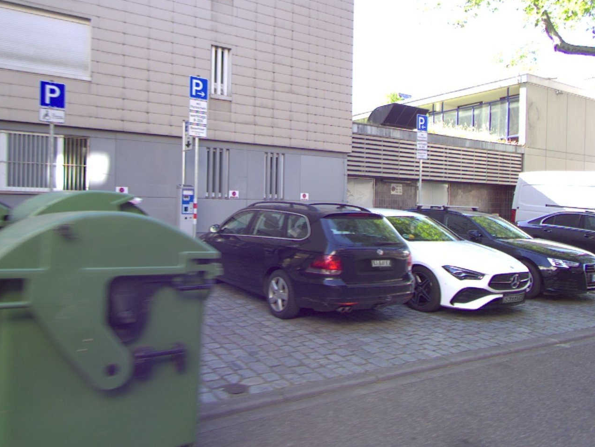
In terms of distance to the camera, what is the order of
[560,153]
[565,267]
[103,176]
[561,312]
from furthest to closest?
[560,153] > [103,176] > [565,267] > [561,312]

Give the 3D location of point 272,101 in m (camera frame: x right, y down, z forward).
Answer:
(-0.75, -3.46, 13.60)

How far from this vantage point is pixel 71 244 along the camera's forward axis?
1866mm

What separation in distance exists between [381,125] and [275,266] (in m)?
11.1

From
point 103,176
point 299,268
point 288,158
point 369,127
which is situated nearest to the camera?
point 299,268

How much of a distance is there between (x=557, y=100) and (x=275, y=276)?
70.8ft

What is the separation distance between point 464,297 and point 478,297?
189mm

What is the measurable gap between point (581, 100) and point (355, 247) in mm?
23330

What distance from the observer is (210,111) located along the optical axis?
12.5 m

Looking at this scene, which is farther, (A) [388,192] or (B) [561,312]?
(A) [388,192]

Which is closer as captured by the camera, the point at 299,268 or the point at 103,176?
the point at 299,268

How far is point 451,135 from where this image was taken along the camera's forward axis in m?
18.4

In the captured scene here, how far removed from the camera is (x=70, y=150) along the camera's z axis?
1535cm

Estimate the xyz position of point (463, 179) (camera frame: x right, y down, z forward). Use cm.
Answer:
(701, -179, 2020)

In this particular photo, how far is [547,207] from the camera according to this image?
15795 mm

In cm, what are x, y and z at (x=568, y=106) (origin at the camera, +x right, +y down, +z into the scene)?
(1297, -543, 2313)

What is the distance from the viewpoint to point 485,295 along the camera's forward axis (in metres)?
6.66

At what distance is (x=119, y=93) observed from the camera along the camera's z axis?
11124 millimetres

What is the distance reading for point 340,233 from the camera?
5.77 metres

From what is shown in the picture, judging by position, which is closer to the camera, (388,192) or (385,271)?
(385,271)

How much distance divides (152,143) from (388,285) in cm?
816

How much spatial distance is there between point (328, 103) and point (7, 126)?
913cm

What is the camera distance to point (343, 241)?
584 centimetres
